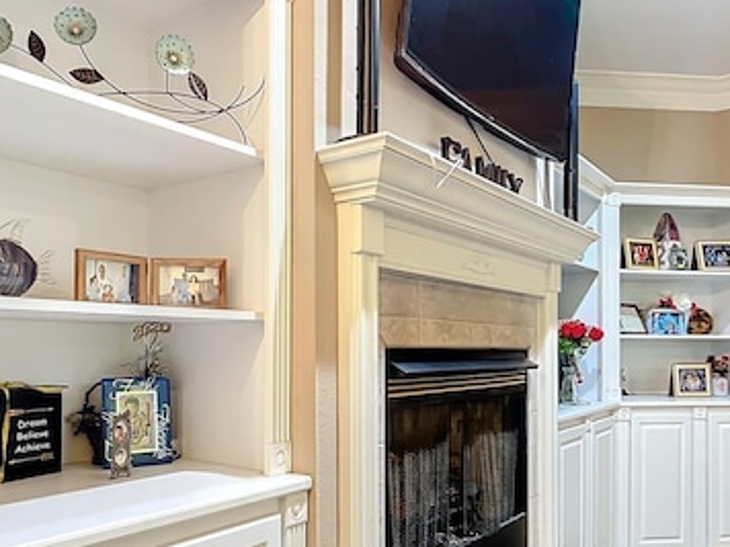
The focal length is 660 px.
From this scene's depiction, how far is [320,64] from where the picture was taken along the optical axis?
1576mm

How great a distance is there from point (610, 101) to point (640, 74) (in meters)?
0.24

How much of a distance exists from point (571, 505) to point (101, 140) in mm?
2623

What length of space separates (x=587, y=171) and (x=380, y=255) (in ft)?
7.97

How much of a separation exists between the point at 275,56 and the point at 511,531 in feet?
6.10

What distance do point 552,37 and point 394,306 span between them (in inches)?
58.5

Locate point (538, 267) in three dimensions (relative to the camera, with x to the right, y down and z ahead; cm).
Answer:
(65, -1, 262)

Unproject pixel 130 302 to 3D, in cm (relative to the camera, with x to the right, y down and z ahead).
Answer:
(-52, 6, 142)

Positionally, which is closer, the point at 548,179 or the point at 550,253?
the point at 550,253

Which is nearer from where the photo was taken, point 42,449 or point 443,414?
point 42,449

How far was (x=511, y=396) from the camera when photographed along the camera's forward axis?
2.53 metres

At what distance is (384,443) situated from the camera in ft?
5.60

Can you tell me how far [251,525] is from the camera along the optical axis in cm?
131

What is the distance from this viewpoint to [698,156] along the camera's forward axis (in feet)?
15.7

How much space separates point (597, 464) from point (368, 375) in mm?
2366

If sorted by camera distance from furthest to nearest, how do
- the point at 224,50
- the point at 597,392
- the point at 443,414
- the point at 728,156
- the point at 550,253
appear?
the point at 728,156 → the point at 597,392 → the point at 550,253 → the point at 443,414 → the point at 224,50

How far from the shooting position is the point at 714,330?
4.44 metres

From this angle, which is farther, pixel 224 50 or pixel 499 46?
pixel 499 46

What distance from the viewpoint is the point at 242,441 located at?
1504 mm

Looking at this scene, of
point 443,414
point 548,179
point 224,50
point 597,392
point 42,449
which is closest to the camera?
point 42,449

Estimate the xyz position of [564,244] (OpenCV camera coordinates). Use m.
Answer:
(0.74, -0.10, 2.60)

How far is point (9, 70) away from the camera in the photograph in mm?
1048

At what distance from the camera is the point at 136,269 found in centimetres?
144
